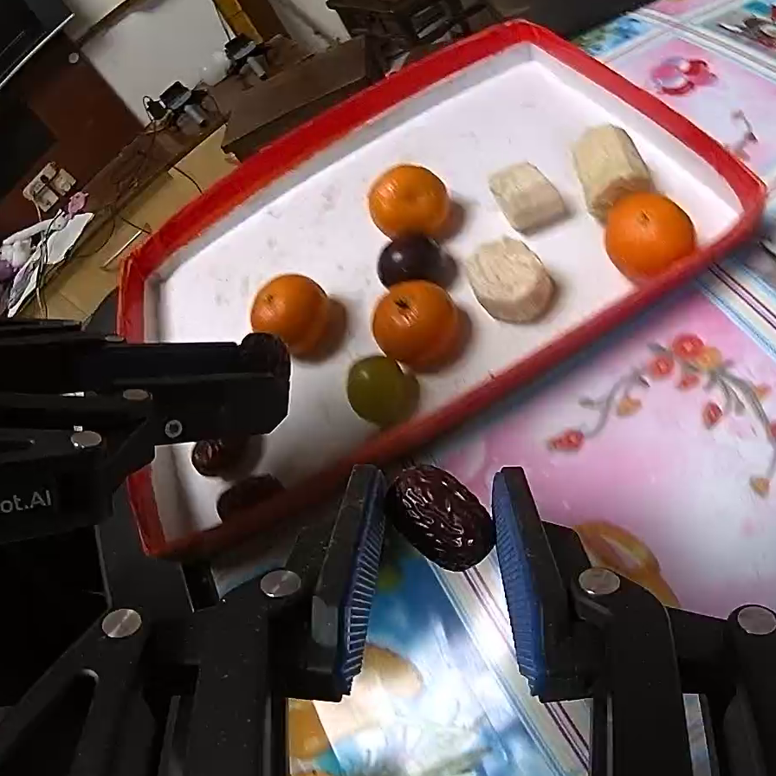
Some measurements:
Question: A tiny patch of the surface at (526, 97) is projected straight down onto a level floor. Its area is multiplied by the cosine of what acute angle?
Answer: 1°

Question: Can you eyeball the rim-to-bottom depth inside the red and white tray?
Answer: 2.5 cm

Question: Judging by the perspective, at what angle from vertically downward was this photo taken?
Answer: 36°

